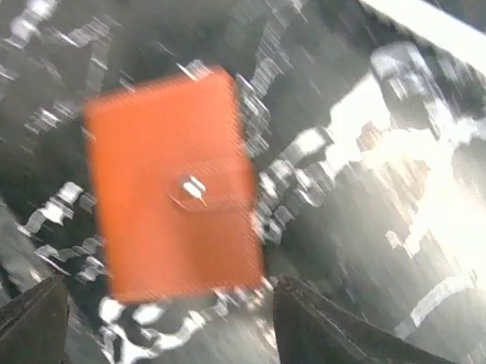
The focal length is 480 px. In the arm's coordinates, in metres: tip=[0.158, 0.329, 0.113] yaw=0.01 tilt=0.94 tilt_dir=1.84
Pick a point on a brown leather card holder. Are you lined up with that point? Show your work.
Brown leather card holder: pixel (169, 162)
Spot straight below the gripper: (226, 265)
Offset right in the picture ≈ -0.027 m
Offset up in the picture ≈ 0.049 m
Picture right, in the arm's axes = (cos(yaw), sin(yaw)) = (cos(0.01), sin(0.01)) = (1.000, 0.010)
Picture up, in the arm's axes = (-sin(yaw), cos(yaw)) = (-0.010, 1.000)
Move = offset right × picture right + offset up × picture up = -0.027 × (1.000, 0.010) + 0.049 × (-0.010, 1.000) = (-0.027, 0.049) m
Goal = tip + move = (0.158, 0.329) + (-0.027, 0.049) = (0.131, 0.378) m
Length of the move = √((-0.027)² + 0.049²) = 0.056 m
Lined up (within 0.02 m)? 0.056 ≥ 0.02, so no
